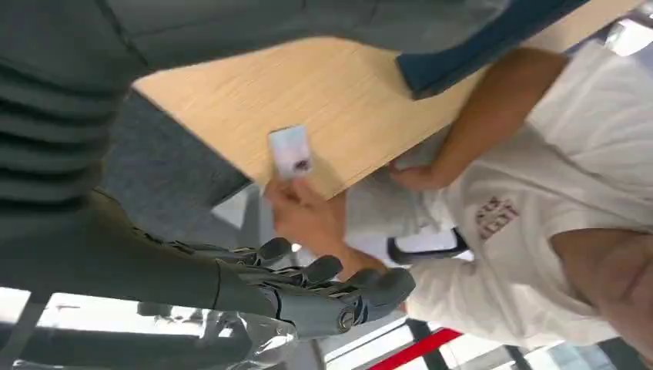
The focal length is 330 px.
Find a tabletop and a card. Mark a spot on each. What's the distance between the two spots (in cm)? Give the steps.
Tabletop: pixel (339, 100), depth: about 48.1 cm
Card: pixel (289, 151), depth: about 51.7 cm
Difference in the image plane: about 10.3 cm
Depth difference = 51.7 - 48.1 = 3.6 cm
Straight-line distance = sqrt(difference in the image plane^2 + depth difference^2) = sqrt(10.3^2 + 3.6^2) = 10.9 cm
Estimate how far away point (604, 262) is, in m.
0.423
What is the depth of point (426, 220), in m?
1.006
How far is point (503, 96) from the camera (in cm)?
47.8
